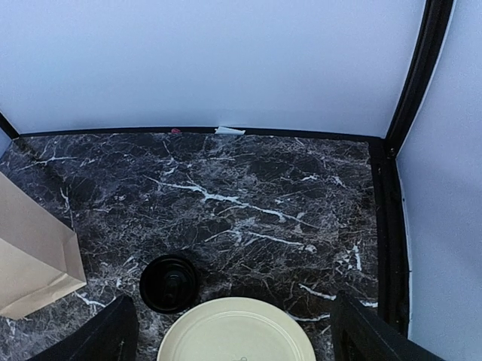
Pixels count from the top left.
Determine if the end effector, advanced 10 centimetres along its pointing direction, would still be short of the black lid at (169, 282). Yes
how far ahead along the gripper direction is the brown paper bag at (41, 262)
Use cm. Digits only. 13.8
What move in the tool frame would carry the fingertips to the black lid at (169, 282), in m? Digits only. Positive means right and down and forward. (-0.095, 0.197, 0.189)
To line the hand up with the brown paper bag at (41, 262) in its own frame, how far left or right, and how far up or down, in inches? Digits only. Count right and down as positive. (-10.6, 5.3)
